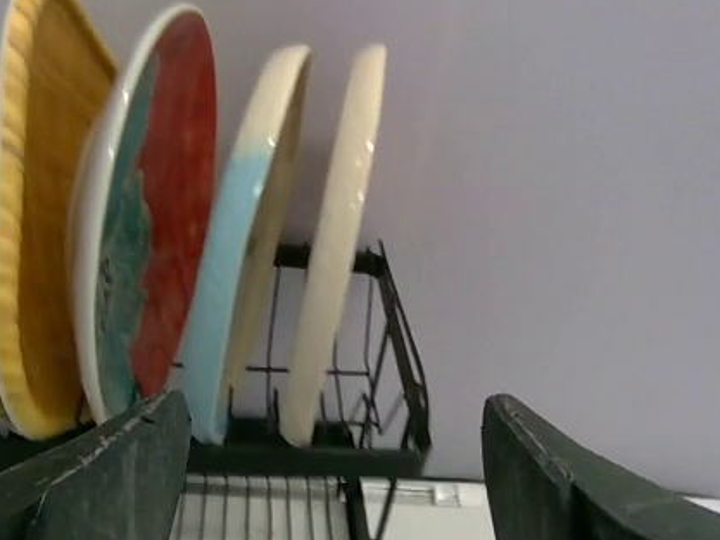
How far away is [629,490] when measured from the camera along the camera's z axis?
0.087 metres

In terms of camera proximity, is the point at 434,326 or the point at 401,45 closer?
the point at 401,45

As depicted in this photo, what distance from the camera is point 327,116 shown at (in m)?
0.437

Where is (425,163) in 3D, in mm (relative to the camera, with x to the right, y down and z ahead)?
(43, -70, 457)

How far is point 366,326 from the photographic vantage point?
1.729 feet

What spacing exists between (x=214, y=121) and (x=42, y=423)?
22.2cm

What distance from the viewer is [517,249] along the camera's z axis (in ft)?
1.628

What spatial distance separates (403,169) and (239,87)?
0.117 meters

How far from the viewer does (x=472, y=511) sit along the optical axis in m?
0.587

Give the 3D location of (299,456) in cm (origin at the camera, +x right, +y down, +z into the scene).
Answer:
(-2.8, 8.7, 30.8)

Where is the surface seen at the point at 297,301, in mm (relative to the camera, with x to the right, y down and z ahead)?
(-46, 24, 508)

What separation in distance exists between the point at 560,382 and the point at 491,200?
0.620 feet

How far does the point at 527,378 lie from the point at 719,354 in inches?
6.25

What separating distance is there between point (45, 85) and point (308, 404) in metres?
0.186

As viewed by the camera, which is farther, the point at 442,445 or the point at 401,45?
the point at 442,445

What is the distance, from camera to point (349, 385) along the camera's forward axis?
0.565 metres

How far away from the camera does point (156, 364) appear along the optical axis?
1.310ft

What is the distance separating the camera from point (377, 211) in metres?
0.474

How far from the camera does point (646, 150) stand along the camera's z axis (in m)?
0.457

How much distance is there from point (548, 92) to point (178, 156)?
0.230m

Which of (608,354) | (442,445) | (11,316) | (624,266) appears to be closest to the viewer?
(11,316)

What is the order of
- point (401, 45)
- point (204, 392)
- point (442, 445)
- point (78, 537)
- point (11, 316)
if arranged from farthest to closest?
point (442, 445) > point (401, 45) > point (204, 392) > point (11, 316) > point (78, 537)

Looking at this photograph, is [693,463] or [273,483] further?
[693,463]
